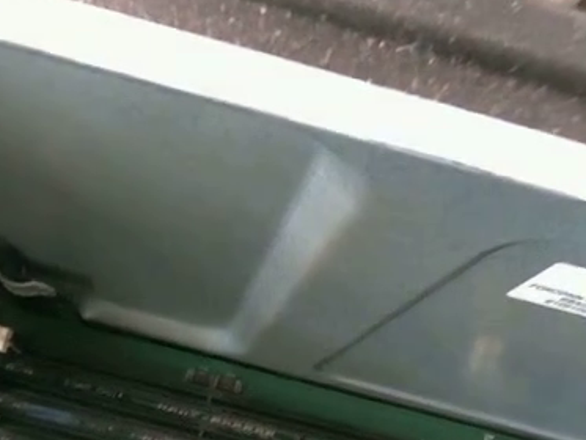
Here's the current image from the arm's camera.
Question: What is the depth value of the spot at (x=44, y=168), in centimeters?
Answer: 10.9 cm

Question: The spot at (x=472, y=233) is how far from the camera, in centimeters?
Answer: 9.0 cm

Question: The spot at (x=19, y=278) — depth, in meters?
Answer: 0.164 m

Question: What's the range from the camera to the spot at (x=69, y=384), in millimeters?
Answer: 176 mm

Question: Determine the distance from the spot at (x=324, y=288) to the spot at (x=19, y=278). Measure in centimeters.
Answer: 9.1 cm

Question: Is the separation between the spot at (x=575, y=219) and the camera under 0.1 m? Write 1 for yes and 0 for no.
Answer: 1

